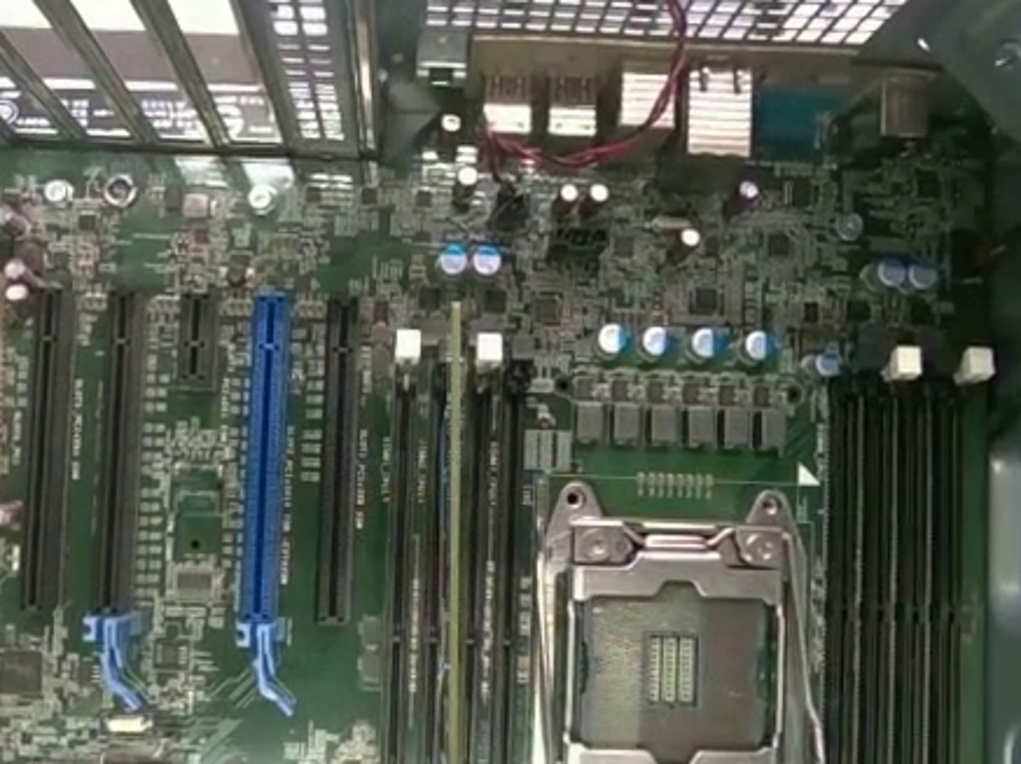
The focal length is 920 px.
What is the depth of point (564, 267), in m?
0.266
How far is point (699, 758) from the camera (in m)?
0.255
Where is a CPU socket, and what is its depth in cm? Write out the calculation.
Position in the image: (676, 716)
Edge pixels: (538, 666), (809, 672)
Size in the image = √((809 − 538)² + (672 − 666)²) = 271 px
Actual size ≈ 7.7 cm
Distance from the camera = focal length × actual size ÷ size in the image = 920 × 7.7 ÷ 271 = 26.1 cm
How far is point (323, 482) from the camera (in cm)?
26.1
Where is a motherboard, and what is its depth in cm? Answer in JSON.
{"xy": [293, 484], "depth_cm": 26.2}
